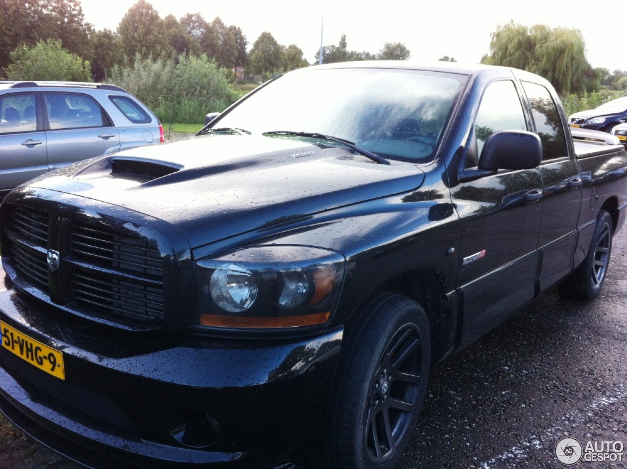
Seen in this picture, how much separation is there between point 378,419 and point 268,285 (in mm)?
894

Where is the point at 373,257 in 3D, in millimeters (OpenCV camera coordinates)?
(218, 83, 2127)

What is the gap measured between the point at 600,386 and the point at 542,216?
1069 millimetres

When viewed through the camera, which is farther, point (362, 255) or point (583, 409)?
point (583, 409)

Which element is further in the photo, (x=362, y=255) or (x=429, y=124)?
(x=429, y=124)

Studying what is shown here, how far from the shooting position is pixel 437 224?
99.4 inches

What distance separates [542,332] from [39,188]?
3478mm

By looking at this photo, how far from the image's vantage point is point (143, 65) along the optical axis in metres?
25.6

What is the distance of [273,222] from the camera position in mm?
2049

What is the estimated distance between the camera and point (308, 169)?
2549mm

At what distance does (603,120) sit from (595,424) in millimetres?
16986

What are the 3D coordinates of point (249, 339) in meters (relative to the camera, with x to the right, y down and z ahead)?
(-0.21, 0.34, 1.88)

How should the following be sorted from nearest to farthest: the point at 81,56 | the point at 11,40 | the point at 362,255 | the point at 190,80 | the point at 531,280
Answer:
the point at 362,255, the point at 531,280, the point at 190,80, the point at 11,40, the point at 81,56

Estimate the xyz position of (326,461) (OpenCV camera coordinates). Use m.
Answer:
(0.05, 0.84, 2.14)

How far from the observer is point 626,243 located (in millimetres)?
7262

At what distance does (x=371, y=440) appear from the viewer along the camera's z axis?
2330mm

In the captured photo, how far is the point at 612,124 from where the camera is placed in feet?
57.8

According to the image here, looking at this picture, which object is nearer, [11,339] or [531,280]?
[11,339]

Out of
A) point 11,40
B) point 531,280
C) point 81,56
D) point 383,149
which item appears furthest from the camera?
point 81,56

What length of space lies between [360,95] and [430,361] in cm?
146

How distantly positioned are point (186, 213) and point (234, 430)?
0.73 m

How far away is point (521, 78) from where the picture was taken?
3682mm

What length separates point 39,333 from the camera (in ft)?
6.86
